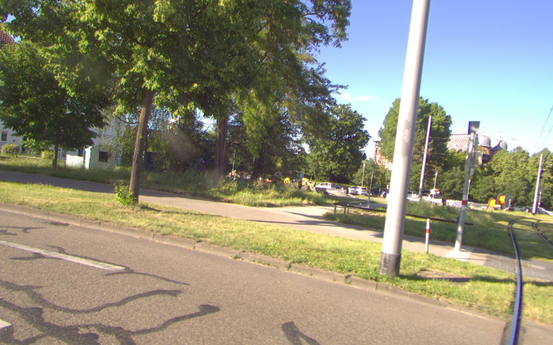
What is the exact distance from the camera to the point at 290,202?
65.0 ft

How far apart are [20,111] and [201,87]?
15.2 metres

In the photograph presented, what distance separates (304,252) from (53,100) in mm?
17898

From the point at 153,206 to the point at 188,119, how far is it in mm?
3763

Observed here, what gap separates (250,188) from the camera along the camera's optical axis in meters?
21.1

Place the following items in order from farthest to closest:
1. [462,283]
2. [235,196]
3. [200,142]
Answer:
[200,142] > [235,196] > [462,283]

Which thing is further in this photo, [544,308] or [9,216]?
[9,216]

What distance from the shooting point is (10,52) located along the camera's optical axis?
62.8 feet

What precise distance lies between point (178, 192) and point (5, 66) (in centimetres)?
1085

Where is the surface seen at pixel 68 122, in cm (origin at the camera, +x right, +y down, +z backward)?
(-1171, -271, -2087)

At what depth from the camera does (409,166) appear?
6.65 metres

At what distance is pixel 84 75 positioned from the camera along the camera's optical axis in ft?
35.5

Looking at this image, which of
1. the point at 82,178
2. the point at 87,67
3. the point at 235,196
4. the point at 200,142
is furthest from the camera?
the point at 200,142

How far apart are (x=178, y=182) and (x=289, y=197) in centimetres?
641

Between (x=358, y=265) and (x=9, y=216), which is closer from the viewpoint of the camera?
(x=358, y=265)

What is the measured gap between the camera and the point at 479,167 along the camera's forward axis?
11569 millimetres

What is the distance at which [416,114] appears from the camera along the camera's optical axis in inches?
263

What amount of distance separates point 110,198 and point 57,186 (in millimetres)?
3521

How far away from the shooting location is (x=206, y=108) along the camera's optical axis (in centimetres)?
1076

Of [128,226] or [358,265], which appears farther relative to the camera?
[128,226]

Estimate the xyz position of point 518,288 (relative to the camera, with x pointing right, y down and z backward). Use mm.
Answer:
(4825, 2242, -7725)

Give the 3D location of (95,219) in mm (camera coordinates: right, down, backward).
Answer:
(-4113, 1037, -8367)

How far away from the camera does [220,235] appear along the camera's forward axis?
831cm
